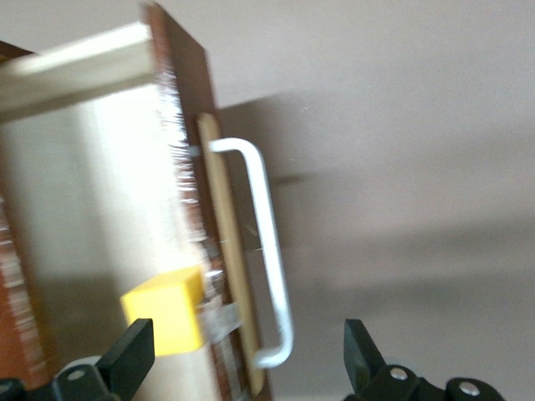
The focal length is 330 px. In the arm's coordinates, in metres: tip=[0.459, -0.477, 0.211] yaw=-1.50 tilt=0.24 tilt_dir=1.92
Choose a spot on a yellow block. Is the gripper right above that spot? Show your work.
Yellow block: at (168, 298)
Spot straight below the gripper: (303, 230)
Error right in the picture ≈ -0.068 m
Error up in the picture ≈ -0.008 m
Picture right, in the arm's axes = (cos(yaw), sin(yaw)) = (cos(-1.50), sin(-1.50)) = (0.071, -0.997)
Picture up, in the arm's axes = (-sin(yaw), cos(yaw)) = (0.997, 0.071)
Move = error right · picture right + error up · picture up = -0.068 · (0.071, -0.997) + (-0.008) · (0.997, 0.071) = (-0.013, 0.067) m
New position = tip + move = (0.459, -0.477) + (-0.013, 0.067) = (0.446, -0.410) m
Distance to move = √((-0.013)² + 0.067²) = 0.068 m
Lined up (within 0.02 m)? 0.068 ≥ 0.02, so no
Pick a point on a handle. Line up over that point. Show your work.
Handle: at (268, 358)
Spot straight below the gripper: (303, 230)
Error right in the picture ≈ -0.006 m
Error up in the picture ≈ -0.061 m
Picture right, in the arm's axes = (cos(yaw), sin(yaw)) = (cos(-1.50), sin(-1.50)) = (0.071, -0.997)
Picture up, in the arm's axes = (-sin(yaw), cos(yaw)) = (0.997, 0.071)
Move = error right · picture right + error up · picture up = -0.006 · (0.071, -0.997) + (-0.061) · (0.997, 0.071) = (-0.061, 0.002) m
New position = tip + move = (0.459, -0.477) + (-0.061, 0.002) = (0.398, -0.475) m
Distance to move = √((-0.061)² + 0.002²) = 0.061 m
Lined up before the move (within 0.02 m)? 0.061 ≥ 0.02, so no
